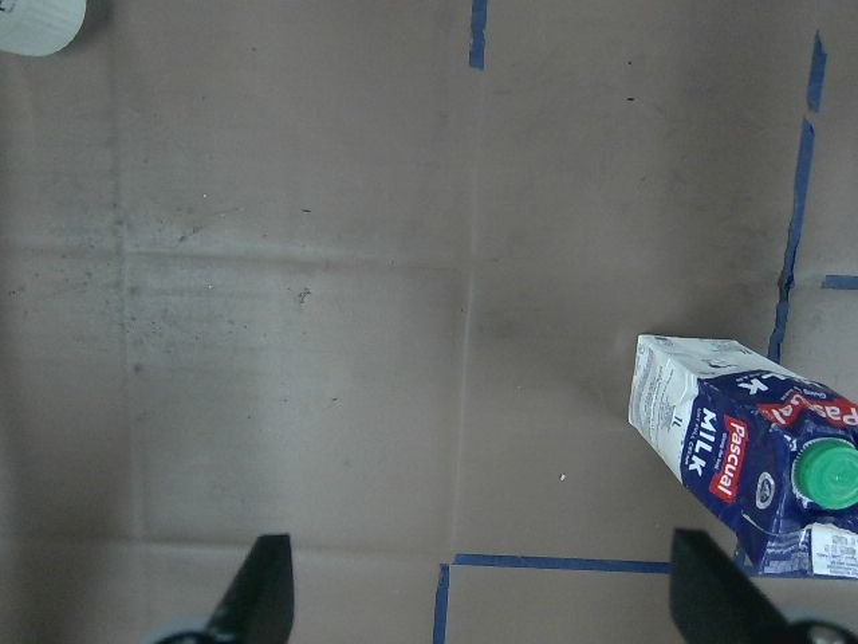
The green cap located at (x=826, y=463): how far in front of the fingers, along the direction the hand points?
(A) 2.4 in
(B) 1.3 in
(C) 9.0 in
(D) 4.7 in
D
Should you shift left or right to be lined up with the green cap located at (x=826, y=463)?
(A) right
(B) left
A
